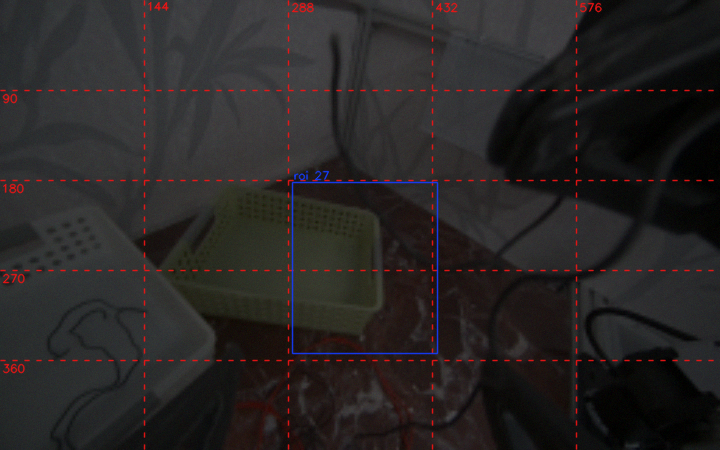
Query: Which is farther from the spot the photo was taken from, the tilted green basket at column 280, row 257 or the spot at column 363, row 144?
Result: the spot at column 363, row 144
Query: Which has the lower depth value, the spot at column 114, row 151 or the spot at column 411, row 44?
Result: the spot at column 114, row 151
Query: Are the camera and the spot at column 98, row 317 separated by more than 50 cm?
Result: no
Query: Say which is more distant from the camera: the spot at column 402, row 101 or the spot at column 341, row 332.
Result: the spot at column 402, row 101
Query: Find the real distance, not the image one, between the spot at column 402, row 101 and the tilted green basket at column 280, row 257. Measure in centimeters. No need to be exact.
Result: 52 cm
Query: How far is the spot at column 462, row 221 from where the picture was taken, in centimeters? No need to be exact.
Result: 74 cm
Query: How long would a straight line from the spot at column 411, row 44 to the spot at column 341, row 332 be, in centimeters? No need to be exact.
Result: 65 cm
